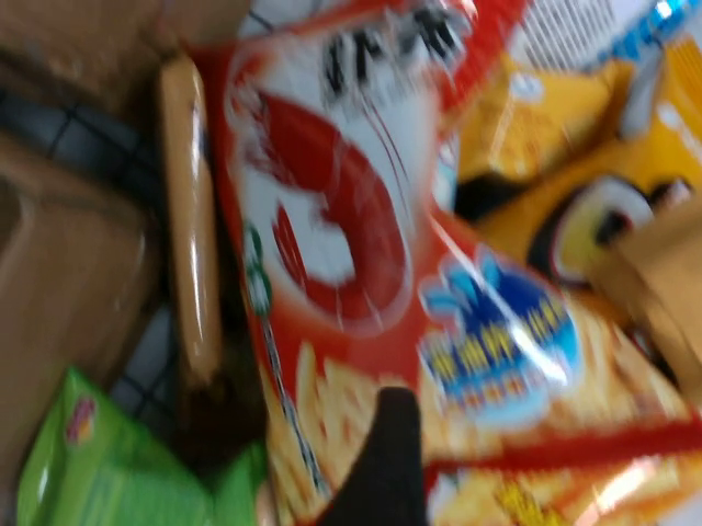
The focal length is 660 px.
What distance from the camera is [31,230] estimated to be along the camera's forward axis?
0.207 m

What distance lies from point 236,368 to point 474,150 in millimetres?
147

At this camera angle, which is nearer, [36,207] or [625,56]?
[36,207]

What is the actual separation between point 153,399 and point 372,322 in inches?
7.11

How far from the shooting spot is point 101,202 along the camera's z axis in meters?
0.244

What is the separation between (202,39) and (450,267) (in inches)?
7.22

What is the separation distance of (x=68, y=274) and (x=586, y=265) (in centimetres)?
19.4

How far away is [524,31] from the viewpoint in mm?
292

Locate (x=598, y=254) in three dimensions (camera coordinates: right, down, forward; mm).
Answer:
(97, -7, 256)

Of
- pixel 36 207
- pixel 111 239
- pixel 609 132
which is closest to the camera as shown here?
pixel 36 207

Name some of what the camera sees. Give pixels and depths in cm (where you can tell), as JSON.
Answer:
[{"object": "long orange sausage stick", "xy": [188, 219]}, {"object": "red shrimp-cracker bag", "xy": [362, 251], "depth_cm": 21.7}]

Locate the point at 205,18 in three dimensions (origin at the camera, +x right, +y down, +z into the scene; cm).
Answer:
(-6.5, -11.8, 30.8)

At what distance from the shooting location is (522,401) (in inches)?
8.12

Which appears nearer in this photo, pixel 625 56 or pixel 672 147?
pixel 672 147

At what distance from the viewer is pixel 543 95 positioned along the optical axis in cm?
29.3

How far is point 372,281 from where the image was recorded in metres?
0.215

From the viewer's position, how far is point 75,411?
0.254m

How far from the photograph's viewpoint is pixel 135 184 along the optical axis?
0.355 metres
